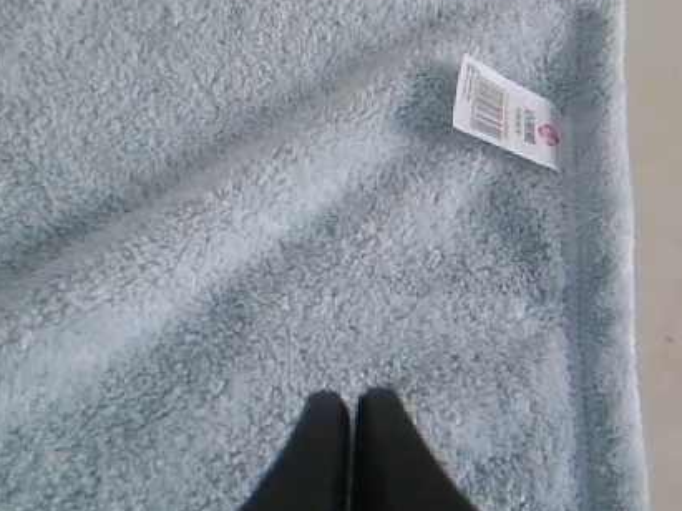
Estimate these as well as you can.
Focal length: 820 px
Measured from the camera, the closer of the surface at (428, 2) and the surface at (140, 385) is the surface at (140, 385).
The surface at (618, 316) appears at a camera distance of 25.2 cm.
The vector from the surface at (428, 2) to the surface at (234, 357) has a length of 14.6 cm.
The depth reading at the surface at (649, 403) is 25.1 cm.
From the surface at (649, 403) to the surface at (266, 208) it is 13.2 cm.
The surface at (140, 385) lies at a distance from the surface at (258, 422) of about 3.5 cm.
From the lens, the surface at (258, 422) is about 23.2 cm away.
